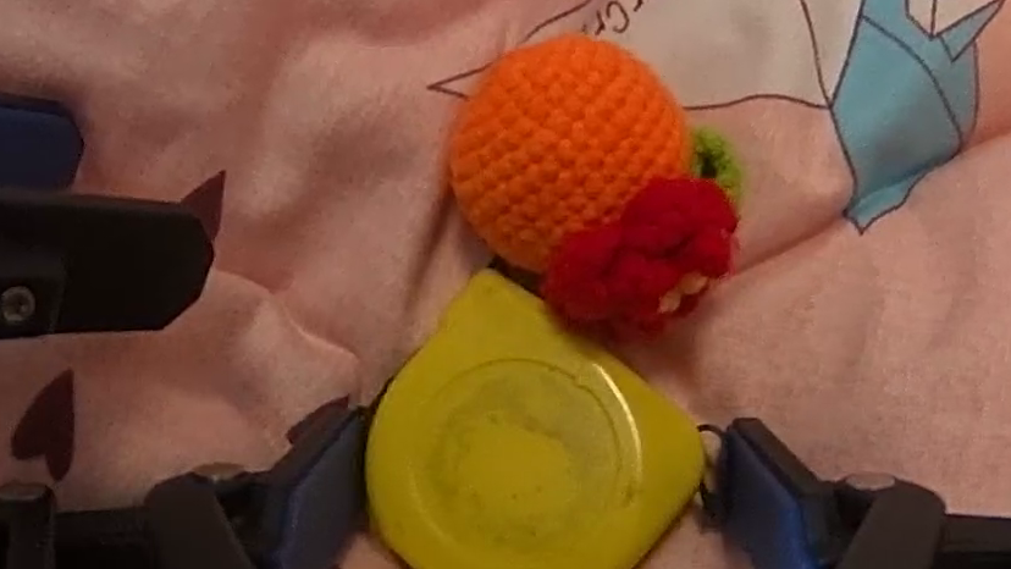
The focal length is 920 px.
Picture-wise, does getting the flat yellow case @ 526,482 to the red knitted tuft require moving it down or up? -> up
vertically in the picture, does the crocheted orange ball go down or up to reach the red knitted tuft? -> down
